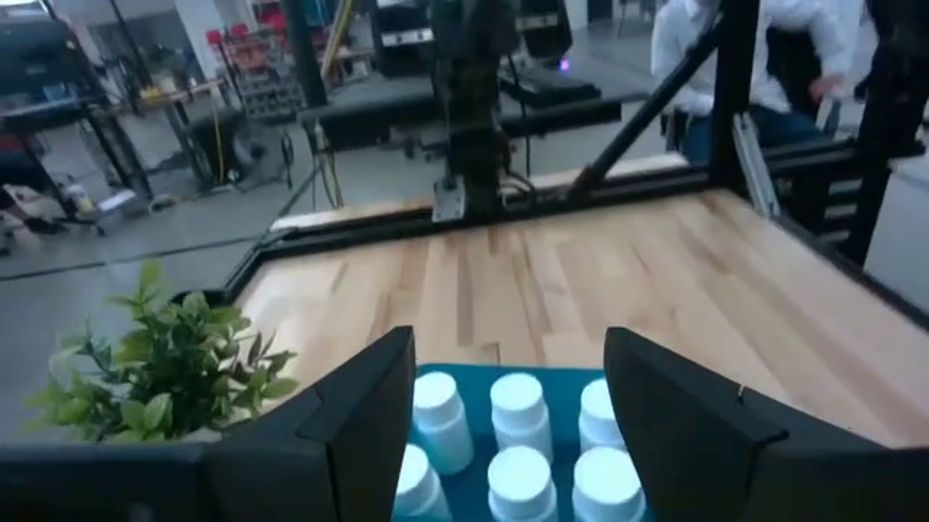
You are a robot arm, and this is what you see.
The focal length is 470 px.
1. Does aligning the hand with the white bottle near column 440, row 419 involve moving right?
No.
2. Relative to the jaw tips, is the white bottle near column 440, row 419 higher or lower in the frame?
Lower.
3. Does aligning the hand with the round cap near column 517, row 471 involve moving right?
Yes.
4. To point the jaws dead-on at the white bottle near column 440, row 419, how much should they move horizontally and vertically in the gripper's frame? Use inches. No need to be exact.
1 left; 6 down
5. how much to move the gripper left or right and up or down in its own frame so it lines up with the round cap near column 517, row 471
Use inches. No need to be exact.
1 right; 6 down
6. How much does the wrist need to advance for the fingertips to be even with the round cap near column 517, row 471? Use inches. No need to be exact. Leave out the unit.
4
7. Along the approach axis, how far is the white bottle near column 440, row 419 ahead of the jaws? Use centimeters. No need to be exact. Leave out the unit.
17
